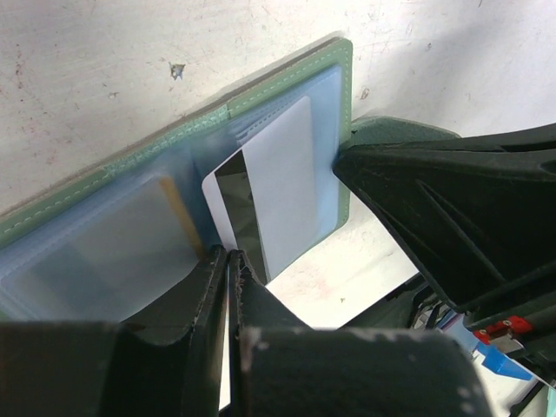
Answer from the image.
Of the two, point 536,109 and point 484,115, the farther is point 536,109.
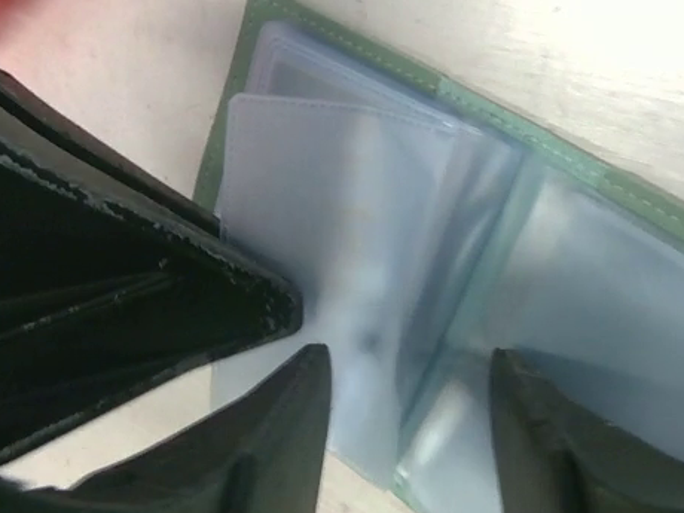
Of the two, point 484,170 and point 310,473, the farther is point 484,170.
